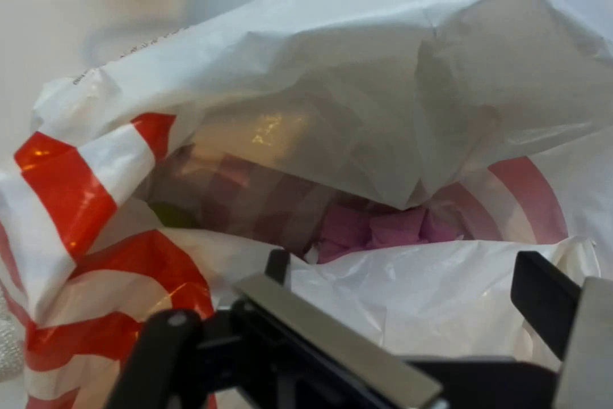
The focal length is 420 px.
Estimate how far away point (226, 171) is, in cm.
31.3
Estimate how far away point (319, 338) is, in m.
0.089
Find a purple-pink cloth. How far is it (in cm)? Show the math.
Position in the image: (357, 230)
Endpoints: (321, 235), (432, 215)
Span in the image = sqrt((432 - 321)^2 + (235 - 215)^2) = 113 px
Real span: about 8.4 cm
Depth = focal length * real span / span in the image = 420 * 8.4 / 113 = 31.2 cm
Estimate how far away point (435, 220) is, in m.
0.304
